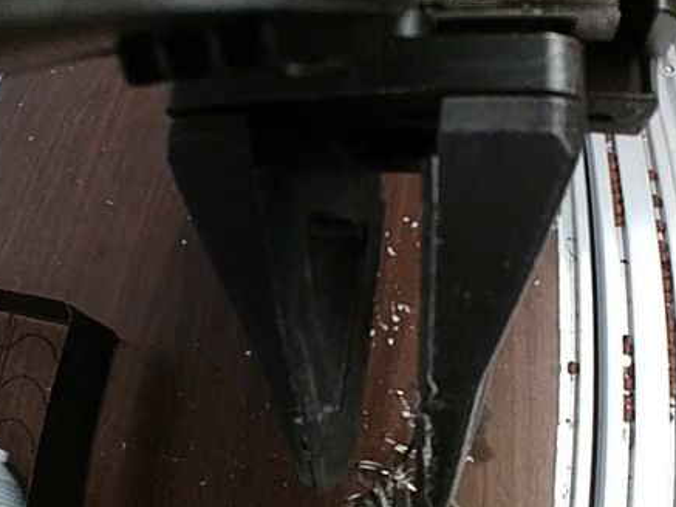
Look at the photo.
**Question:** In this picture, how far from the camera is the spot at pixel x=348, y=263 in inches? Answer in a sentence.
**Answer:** I'd estimate 4.7 inches.

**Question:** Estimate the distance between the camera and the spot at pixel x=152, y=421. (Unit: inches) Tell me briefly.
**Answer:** 13.2 inches.

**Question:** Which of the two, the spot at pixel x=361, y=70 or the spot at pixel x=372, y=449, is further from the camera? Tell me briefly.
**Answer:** The spot at pixel x=372, y=449, I'd say.

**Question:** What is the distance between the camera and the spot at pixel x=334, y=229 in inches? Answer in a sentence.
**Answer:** I'd estimate 4.4 inches.

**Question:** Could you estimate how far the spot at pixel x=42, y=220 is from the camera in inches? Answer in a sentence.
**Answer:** I'd say 17.9 inches.

